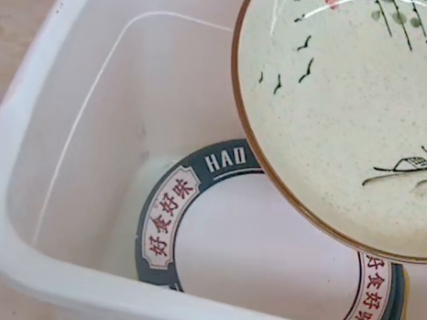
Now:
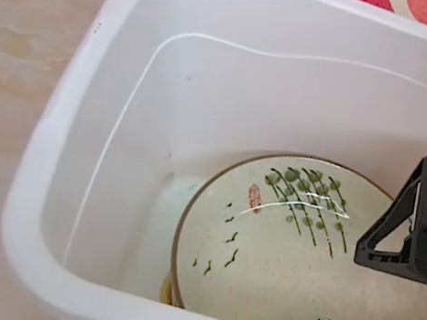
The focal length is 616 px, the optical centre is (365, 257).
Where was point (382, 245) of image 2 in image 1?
moved
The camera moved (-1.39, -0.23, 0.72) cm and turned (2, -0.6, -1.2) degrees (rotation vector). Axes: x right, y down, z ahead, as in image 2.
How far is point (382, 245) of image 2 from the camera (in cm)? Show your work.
Match in image 1: it moved, so can't triangulate
Estimated depth ≈ 39.6 cm
